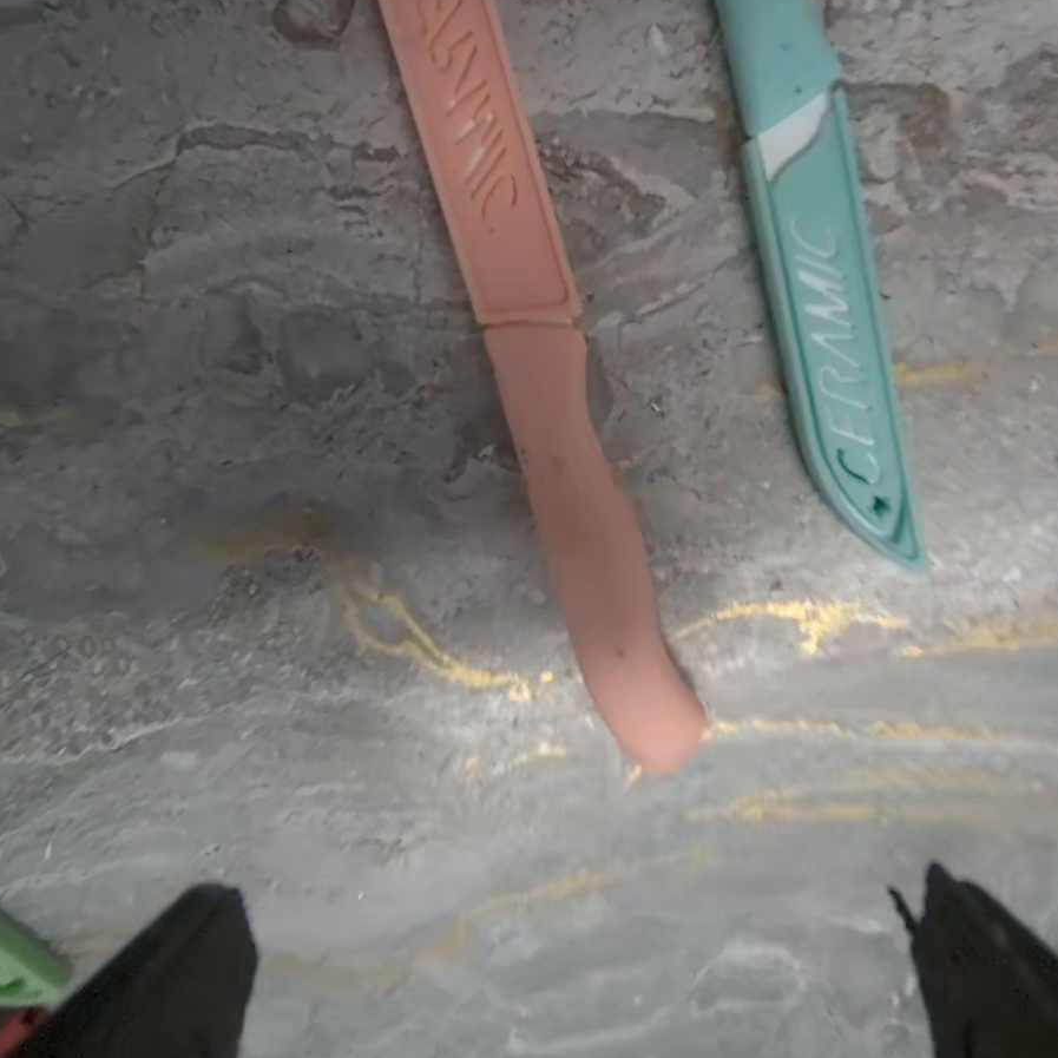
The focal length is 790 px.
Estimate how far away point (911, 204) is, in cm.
15.1
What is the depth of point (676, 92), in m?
0.146
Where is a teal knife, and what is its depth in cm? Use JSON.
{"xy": [788, 106], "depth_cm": 14.0}
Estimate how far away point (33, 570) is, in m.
0.160
